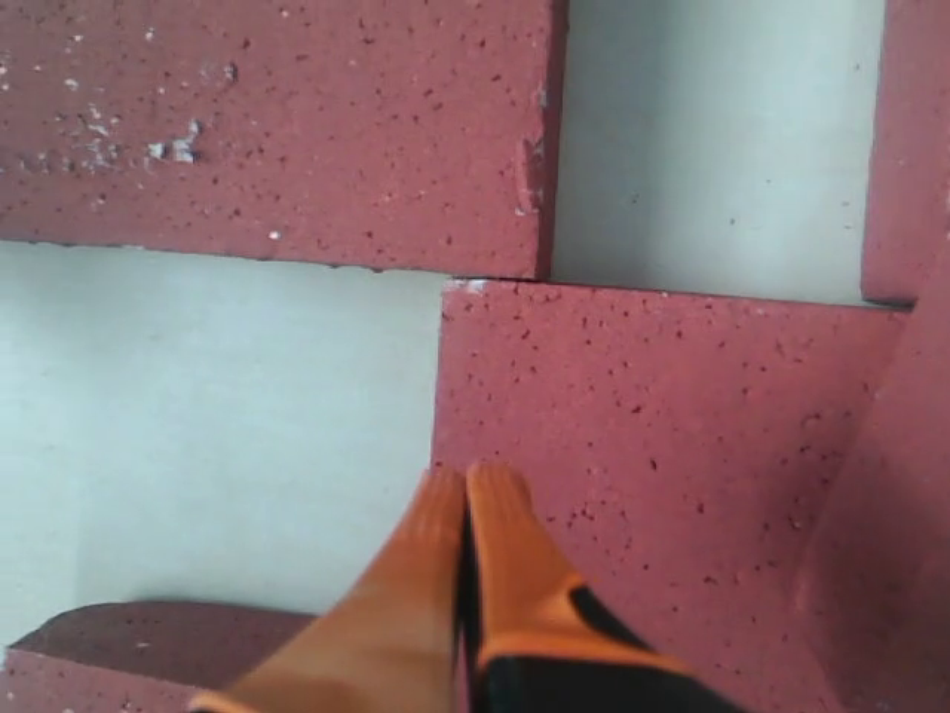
In this camera frame, the fingers aim at the brick at (377, 134) once they move up.
In the pointing direction, the distance still to close between the jaws and the brick at (377, 134) is 0.094 m.
Measured left/right from the fingertips, the brick at (377, 134) sits 0.023 m to the left.
